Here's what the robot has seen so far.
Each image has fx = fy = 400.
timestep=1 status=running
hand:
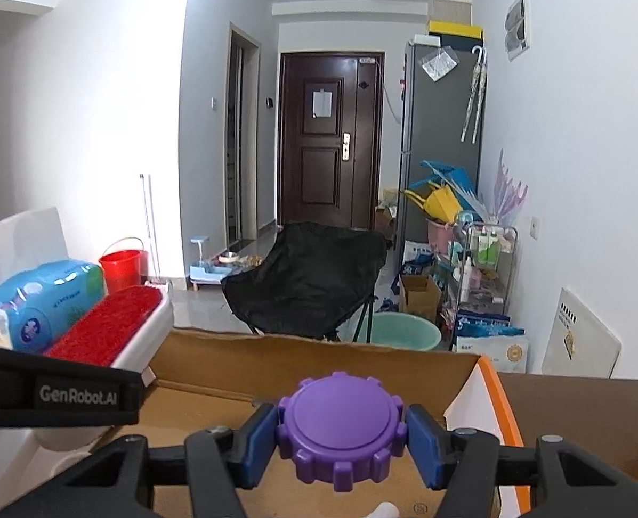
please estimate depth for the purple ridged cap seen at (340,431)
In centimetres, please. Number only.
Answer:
12.5
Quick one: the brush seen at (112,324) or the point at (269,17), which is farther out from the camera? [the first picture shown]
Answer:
point at (269,17)
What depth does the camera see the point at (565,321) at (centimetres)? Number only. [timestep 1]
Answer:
108.6
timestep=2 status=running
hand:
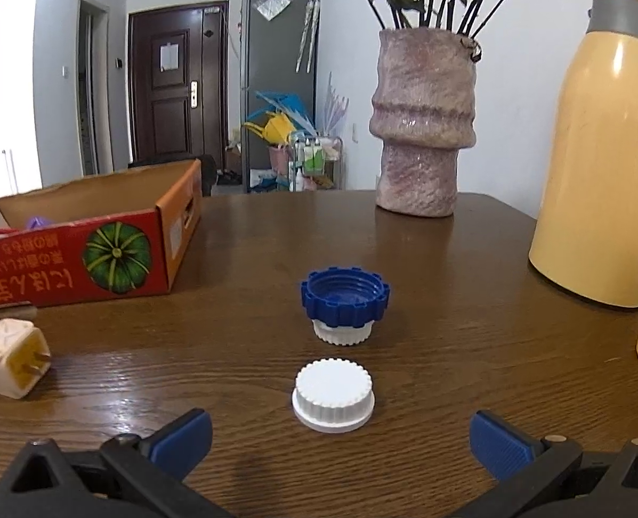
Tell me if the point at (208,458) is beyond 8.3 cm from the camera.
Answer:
yes
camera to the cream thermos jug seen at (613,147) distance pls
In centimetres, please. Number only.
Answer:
25.0
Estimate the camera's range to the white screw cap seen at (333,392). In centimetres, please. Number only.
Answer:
17.6
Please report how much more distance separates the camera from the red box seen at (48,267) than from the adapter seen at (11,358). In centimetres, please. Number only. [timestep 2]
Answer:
9.2
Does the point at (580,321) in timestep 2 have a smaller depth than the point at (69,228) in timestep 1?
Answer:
yes
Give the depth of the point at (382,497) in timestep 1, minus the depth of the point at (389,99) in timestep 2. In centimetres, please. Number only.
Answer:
-21.6
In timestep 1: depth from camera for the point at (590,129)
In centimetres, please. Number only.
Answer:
99.5
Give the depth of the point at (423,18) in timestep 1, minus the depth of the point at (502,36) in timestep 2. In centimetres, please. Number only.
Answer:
298.9
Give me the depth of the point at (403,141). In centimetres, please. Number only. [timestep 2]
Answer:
45.0
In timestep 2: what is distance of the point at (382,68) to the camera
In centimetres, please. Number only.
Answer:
44.7
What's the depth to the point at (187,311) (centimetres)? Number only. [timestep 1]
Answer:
235.5
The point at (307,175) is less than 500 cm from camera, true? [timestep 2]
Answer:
yes
